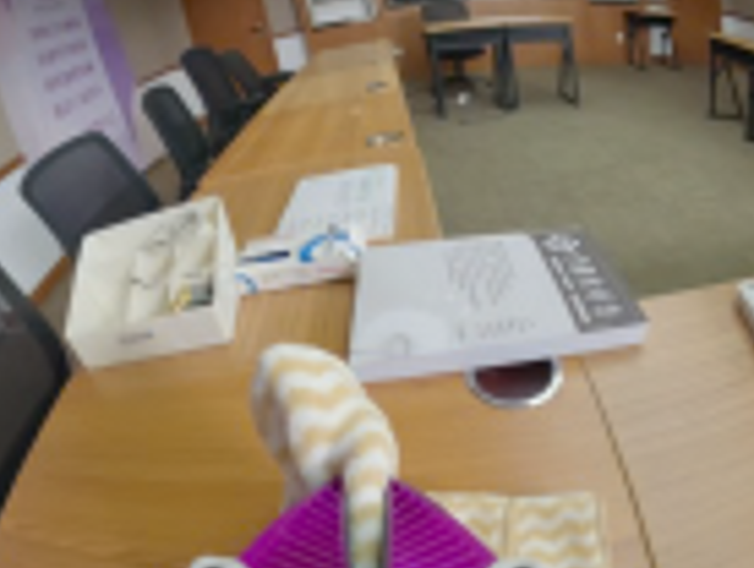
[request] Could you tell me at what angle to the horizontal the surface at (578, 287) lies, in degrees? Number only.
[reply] 2
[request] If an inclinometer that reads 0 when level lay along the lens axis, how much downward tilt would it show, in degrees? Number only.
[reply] 33
